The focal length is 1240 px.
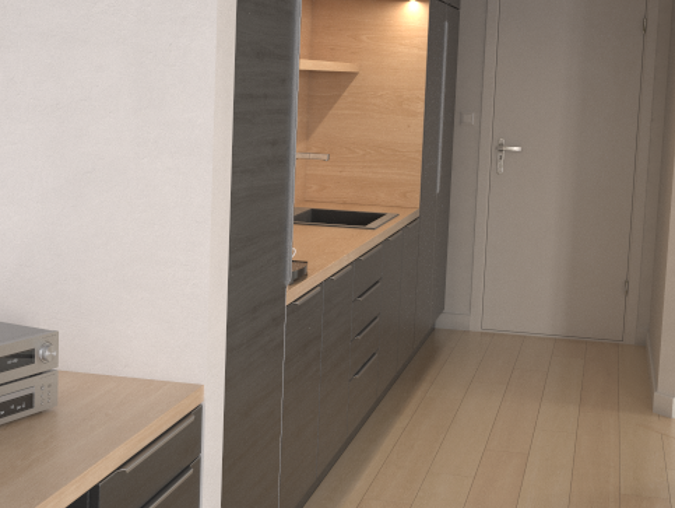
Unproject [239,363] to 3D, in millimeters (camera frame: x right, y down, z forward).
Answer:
(-258, 286, 3268)

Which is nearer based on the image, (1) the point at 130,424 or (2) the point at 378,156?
(1) the point at 130,424

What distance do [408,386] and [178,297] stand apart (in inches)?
127

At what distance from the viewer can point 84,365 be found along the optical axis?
3.05 m

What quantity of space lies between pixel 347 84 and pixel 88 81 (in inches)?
132

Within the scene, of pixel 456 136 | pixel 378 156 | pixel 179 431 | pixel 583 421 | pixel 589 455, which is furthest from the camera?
pixel 456 136

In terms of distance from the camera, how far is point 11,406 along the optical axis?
2588 mm

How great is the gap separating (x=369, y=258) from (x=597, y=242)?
2670 mm

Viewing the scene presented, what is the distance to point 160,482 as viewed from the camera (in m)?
2.73

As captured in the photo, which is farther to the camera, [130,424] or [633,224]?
[633,224]

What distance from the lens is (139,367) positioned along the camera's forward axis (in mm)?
3019

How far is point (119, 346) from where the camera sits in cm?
302

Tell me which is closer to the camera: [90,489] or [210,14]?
[90,489]

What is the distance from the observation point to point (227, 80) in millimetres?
2973

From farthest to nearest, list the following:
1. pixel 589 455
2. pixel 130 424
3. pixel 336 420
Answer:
pixel 589 455 → pixel 336 420 → pixel 130 424

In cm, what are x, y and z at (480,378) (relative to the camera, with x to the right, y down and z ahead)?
(72, 63, 631)

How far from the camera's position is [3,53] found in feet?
9.81

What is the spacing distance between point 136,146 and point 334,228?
7.76 feet

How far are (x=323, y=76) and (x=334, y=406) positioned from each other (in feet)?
7.38

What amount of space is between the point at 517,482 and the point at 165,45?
2512 mm

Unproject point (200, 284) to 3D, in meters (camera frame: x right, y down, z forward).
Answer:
(-0.33, 0.07, 2.96)

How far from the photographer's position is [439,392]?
236 inches

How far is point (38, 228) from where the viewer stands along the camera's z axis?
9.94 ft
